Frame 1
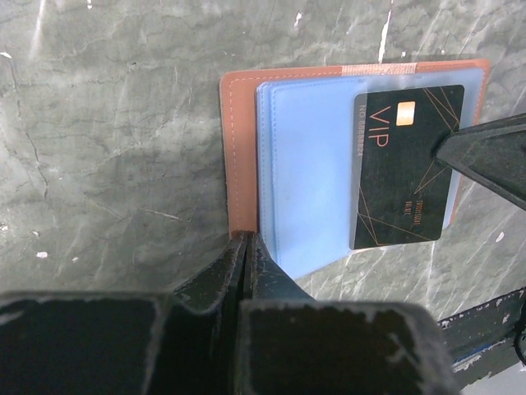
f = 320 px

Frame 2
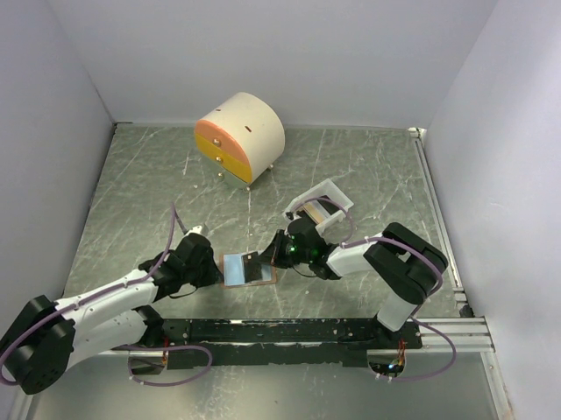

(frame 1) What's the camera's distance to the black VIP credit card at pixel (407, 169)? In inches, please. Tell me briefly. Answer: It's about 6.6 inches away.
